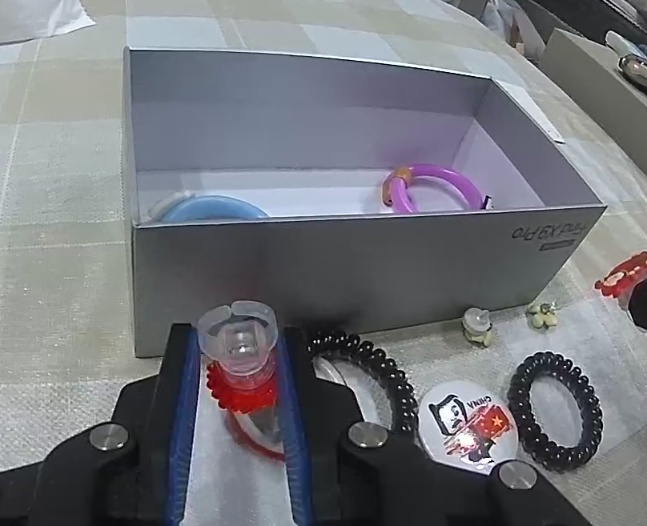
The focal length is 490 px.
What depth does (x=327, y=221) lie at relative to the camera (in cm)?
12.7

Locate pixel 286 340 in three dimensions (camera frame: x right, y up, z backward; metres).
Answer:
(-0.008, -0.018, -0.112)

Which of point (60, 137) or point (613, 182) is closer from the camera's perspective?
point (60, 137)

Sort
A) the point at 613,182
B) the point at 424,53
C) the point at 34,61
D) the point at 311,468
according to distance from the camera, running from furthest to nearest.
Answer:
the point at 424,53, the point at 613,182, the point at 34,61, the point at 311,468

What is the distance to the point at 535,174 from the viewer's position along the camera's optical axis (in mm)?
217

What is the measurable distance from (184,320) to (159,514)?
0.268 feet

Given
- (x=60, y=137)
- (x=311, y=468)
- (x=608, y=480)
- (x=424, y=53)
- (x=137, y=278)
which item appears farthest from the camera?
(x=424, y=53)

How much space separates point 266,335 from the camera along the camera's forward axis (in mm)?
127

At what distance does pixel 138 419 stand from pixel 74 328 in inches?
3.42

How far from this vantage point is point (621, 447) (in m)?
0.183

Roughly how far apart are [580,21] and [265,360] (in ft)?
6.701

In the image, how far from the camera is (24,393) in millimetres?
132

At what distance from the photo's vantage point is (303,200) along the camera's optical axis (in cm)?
22.5

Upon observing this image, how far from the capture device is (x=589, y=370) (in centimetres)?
20.9

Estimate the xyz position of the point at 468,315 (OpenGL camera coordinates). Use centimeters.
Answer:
(6.0, -2.2, -19.6)

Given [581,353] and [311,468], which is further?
[581,353]

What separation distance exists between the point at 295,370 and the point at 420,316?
0.324ft

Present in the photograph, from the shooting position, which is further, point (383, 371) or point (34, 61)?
point (34, 61)

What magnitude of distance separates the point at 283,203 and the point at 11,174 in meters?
0.127

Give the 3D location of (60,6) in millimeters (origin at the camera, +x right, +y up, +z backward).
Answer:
(-182, 184, -280)

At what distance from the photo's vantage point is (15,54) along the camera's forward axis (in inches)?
9.95

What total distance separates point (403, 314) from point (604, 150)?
0.330m

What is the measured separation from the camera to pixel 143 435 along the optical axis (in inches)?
3.09
